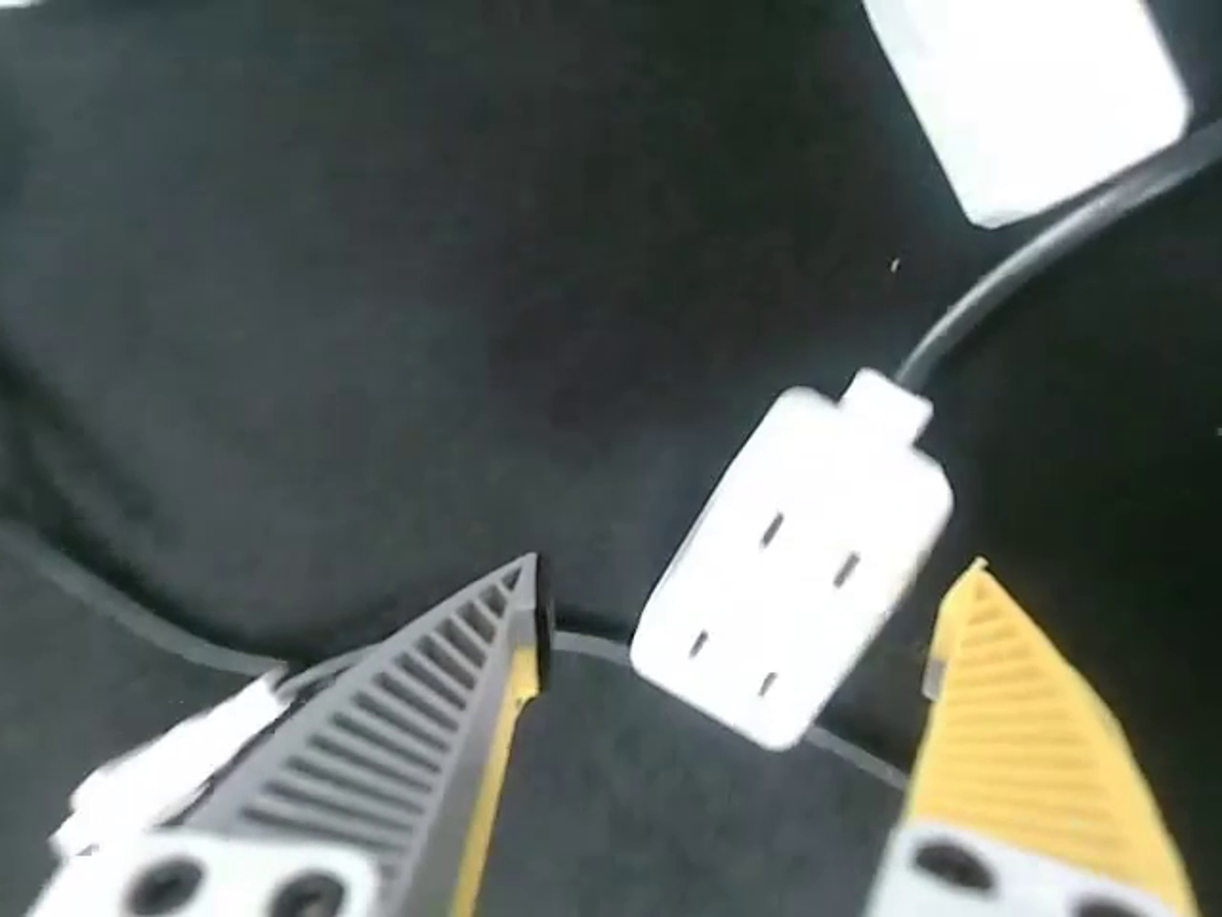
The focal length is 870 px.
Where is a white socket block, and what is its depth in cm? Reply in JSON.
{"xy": [795, 566], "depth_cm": 12.7}
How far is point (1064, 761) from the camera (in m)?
0.088
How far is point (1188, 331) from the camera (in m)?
0.130
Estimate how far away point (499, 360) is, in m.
0.150
